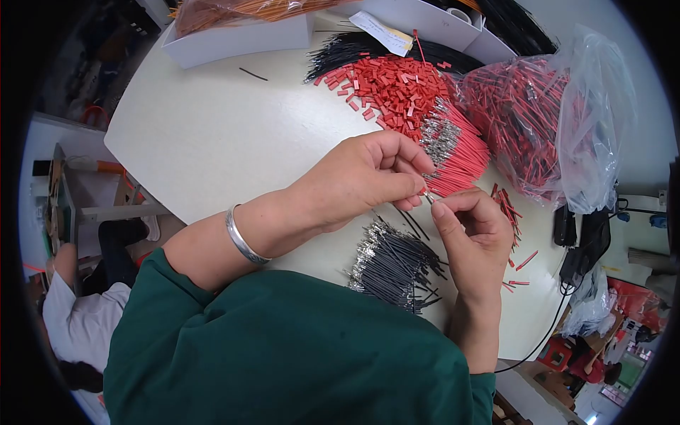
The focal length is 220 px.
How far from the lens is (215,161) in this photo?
0.809 ft

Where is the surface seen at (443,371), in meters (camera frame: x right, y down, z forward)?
(0.109, 0.174, 0.169)

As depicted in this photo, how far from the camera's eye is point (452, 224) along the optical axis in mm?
179

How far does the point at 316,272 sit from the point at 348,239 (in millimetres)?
56

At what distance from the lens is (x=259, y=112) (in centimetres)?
24.6

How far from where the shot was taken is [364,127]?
25.3 cm

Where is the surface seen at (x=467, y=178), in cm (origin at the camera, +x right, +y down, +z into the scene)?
(16.8, -4.5, 25.0)

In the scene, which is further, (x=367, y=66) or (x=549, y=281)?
(x=549, y=281)

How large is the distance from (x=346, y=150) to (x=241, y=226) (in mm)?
115

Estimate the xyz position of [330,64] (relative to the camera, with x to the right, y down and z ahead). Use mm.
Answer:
(-15, -193, 237)

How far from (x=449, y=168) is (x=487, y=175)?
0.258ft

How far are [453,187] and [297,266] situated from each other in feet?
0.737

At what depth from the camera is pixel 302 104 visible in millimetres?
248

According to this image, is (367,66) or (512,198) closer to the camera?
(367,66)

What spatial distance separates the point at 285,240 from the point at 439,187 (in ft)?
0.648

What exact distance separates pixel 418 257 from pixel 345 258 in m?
0.089

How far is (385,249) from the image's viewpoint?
0.803ft

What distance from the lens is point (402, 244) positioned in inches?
9.82

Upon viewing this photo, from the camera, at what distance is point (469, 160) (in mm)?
236

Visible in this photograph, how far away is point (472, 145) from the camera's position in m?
0.229

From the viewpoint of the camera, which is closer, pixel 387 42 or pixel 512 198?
pixel 387 42
